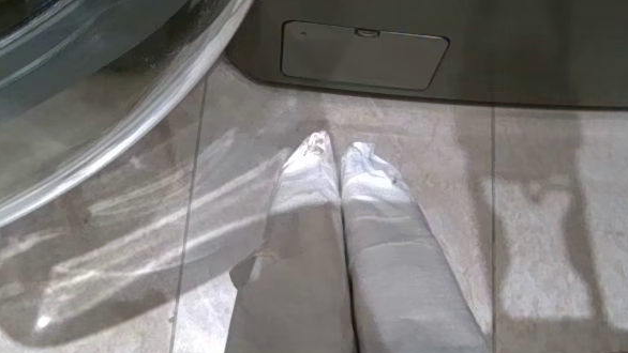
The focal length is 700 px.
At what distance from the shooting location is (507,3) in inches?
25.42

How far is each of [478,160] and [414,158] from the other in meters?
0.07

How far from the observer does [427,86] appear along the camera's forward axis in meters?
0.79

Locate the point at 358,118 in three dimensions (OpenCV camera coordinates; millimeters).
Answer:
(49, -68, 830)

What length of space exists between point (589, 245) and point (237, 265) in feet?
1.29

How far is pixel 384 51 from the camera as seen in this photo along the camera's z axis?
0.73 metres

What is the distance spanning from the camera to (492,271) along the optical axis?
0.78m

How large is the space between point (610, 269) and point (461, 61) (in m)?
0.29

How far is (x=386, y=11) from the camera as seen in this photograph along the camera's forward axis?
670mm

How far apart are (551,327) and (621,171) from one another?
0.21m

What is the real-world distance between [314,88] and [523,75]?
23.1 centimetres

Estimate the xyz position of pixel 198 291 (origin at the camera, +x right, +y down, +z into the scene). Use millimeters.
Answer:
(-127, 125, 741)

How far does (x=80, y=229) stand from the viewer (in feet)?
2.47

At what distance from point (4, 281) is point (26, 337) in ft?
0.22

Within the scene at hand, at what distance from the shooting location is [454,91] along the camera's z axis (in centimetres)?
80.2

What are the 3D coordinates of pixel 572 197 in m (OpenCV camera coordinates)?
(0.292, 0.025, 0.814)

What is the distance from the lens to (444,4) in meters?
0.65

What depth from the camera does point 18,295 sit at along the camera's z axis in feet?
2.37
